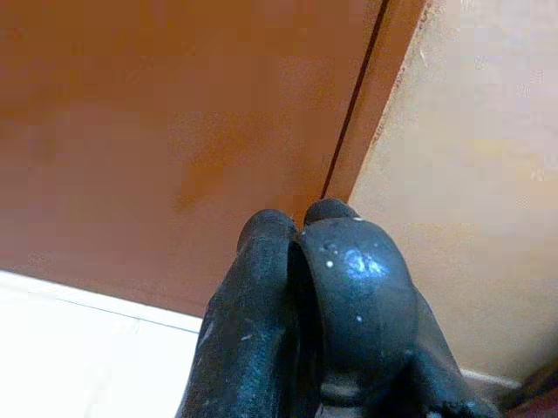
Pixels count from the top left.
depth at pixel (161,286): 73.8 centimetres.
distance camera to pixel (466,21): 32.3 centimetres.
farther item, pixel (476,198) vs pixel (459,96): Pixel (476,198).
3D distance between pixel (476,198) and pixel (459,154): 7.3 centimetres.
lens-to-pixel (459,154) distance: 41.0 centimetres.
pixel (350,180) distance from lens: 46.6 centimetres.
